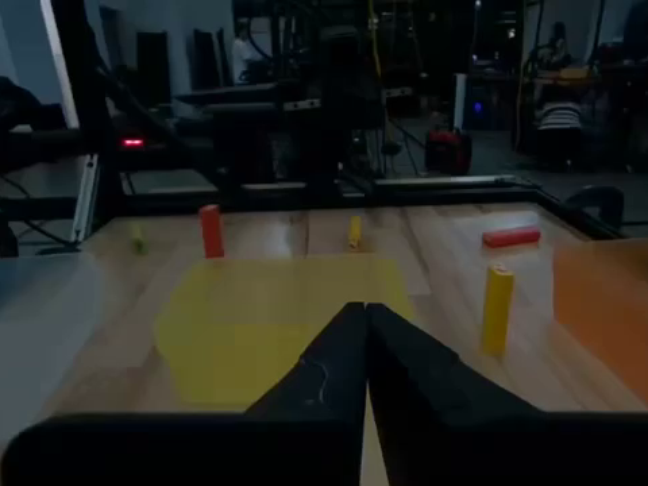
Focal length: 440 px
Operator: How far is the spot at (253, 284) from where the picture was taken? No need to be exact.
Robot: around 393 mm
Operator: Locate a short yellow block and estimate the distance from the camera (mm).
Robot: (498, 309), 363 mm
